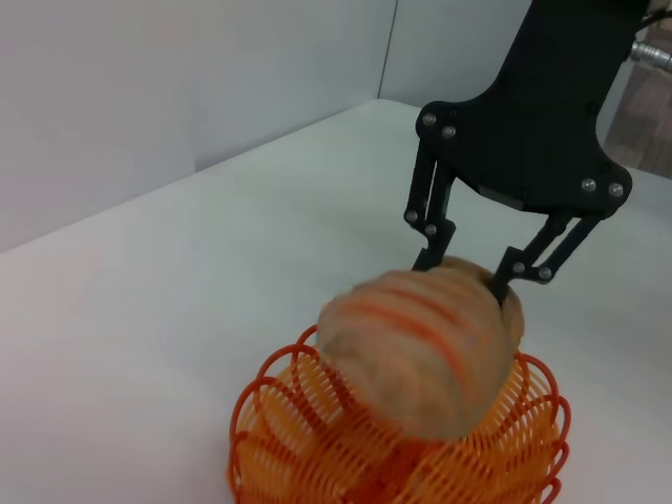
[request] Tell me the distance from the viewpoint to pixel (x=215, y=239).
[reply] 46.7 cm.
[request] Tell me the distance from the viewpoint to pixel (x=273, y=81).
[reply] 60.2 cm.
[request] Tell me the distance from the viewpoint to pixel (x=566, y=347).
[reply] 41.1 cm.
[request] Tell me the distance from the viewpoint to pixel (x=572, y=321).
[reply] 43.8 cm.
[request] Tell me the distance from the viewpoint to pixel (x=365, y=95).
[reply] 78.7 cm.
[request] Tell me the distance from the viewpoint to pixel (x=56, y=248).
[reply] 43.0 cm.
